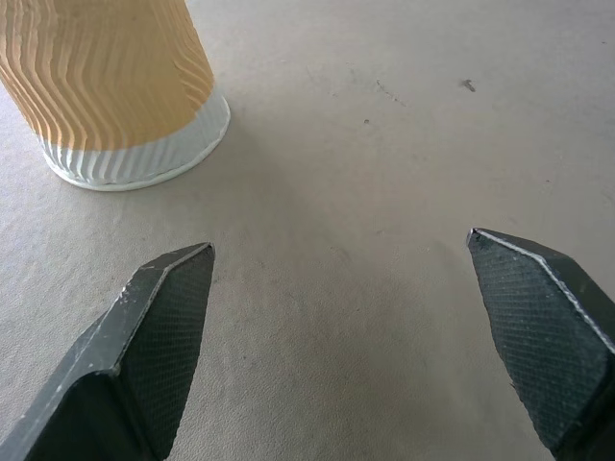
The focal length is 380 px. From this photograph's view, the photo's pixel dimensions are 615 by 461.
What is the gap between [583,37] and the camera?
0.20m

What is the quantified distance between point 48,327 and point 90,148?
0.208 ft

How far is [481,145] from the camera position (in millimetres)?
153

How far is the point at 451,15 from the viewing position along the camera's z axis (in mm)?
210

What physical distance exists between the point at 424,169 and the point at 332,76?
0.07 meters

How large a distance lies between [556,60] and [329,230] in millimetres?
156

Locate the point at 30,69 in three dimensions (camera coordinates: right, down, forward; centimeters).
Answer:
(-8.4, -5.0, 11.1)

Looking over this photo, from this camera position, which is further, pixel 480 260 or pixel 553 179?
pixel 553 179

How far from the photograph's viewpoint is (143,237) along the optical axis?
13.1 cm

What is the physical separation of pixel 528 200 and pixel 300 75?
118mm

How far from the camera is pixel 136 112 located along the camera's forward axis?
0.13 m

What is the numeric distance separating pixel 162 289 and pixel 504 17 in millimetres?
237

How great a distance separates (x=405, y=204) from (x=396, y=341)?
5.2cm

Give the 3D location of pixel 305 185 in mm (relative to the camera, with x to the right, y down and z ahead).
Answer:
(-1, -18, 141)

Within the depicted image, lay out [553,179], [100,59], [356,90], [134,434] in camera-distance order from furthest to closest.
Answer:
[356,90], [553,179], [100,59], [134,434]

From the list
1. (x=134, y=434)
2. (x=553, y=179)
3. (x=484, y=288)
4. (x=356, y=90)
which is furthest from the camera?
(x=356, y=90)

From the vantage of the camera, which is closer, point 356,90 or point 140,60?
point 140,60

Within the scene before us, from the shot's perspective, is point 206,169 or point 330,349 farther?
point 206,169

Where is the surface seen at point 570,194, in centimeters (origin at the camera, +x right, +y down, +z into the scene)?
(9.7, -1.5, 13.8)

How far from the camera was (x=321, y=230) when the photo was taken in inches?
5.10

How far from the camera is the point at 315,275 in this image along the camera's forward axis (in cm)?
12.0

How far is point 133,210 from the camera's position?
0.14 m

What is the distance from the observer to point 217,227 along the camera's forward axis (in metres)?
0.13
